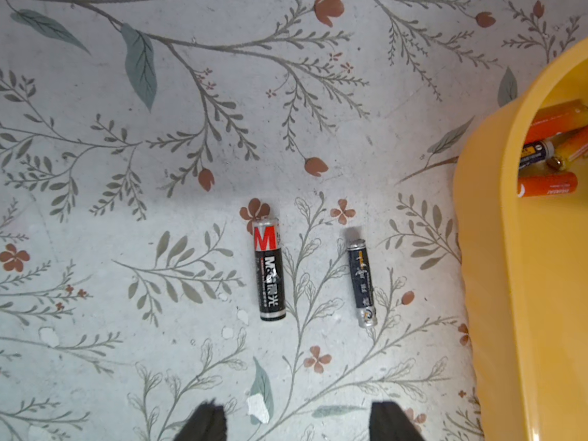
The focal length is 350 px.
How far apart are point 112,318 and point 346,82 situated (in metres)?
0.170

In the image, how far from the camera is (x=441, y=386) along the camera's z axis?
189mm

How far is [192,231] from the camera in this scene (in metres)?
0.187

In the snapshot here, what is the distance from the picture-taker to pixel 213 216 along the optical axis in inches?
7.34

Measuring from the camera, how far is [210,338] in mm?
190

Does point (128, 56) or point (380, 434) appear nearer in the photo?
point (380, 434)

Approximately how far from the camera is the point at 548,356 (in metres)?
0.178

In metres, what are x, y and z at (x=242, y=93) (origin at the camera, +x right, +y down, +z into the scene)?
(-0.027, -0.061, 0.182)

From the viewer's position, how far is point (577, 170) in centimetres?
17.6

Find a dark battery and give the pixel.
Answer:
[360,282]

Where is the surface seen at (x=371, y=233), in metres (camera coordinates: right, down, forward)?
(0.041, 0.007, 0.187)

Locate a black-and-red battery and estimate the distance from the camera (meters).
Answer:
(269, 271), 0.175 meters

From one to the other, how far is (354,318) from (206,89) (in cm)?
13.7

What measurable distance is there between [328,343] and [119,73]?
171 millimetres

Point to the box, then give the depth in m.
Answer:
(512, 238), 0.113 m

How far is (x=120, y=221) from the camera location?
18.7cm

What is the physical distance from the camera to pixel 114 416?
19.2 centimetres

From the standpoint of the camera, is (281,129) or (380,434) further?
(281,129)

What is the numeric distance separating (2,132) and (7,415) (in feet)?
0.465
